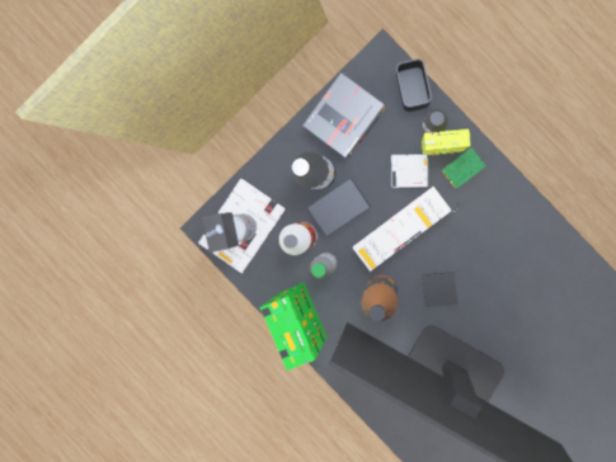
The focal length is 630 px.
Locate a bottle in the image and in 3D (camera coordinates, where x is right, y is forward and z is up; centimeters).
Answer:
(313, 170), at (1.1, 128.3, 12.2)

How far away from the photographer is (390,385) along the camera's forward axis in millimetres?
1151

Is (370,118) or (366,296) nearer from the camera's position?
(366,296)

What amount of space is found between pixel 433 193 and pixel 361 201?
0.170 metres

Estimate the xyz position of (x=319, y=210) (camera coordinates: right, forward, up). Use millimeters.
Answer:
(27, 1482, 49)

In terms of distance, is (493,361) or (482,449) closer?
(482,449)

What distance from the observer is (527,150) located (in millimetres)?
2261

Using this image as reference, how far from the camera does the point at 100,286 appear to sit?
2526mm

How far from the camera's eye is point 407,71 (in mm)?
1473

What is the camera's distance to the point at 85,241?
2.526 meters

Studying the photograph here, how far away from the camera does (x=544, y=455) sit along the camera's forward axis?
48.45 inches

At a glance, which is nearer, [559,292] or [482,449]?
[482,449]

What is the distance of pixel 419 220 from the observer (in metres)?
1.425

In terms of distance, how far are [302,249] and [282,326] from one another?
0.178 m

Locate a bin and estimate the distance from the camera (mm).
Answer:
(413, 85), 1472 mm

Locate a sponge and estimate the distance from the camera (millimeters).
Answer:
(464,168), 1438 millimeters

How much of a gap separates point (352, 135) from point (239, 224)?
1.054 ft

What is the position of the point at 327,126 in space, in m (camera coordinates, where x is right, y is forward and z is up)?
(0.043, 1.425, 0.237)

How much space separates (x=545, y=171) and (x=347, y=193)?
3.663 feet

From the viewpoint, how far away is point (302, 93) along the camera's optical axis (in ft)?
7.783
